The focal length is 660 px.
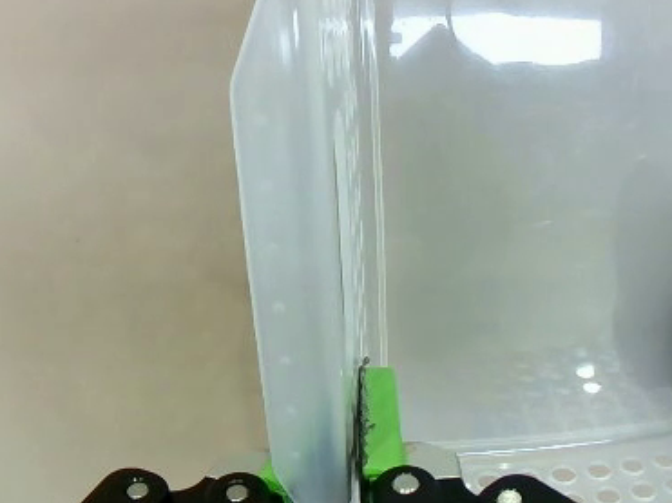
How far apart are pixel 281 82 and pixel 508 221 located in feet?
0.34

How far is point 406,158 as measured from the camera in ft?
0.56

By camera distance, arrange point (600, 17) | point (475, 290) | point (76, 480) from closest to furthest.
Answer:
1. point (600, 17)
2. point (475, 290)
3. point (76, 480)

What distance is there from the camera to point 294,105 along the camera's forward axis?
0.296 feet

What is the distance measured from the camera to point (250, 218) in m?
0.09

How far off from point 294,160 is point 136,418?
0.16 m

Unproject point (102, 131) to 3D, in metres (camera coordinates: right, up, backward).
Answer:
(-0.069, 0.035, -0.183)

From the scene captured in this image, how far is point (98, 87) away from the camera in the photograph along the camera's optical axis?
0.18 metres

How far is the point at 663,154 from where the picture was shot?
16.7cm

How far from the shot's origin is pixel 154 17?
0.555 ft

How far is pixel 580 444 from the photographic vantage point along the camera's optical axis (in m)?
0.20

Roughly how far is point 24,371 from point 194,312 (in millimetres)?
76

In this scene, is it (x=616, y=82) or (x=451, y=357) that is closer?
(x=616, y=82)

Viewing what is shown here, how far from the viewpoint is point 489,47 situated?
0.522ft

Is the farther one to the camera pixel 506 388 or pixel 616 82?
pixel 506 388

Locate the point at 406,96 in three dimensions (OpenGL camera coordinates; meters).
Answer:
(0.018, 0.040, -0.166)

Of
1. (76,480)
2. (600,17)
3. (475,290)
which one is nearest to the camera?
(600,17)

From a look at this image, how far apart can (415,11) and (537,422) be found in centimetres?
13.1

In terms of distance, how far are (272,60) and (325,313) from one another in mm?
40

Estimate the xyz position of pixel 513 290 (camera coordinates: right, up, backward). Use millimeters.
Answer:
(51, -11, -183)

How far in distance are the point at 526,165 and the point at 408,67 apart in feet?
0.14

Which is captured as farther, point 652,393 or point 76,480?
point 76,480

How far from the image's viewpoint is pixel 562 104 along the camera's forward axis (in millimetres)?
163
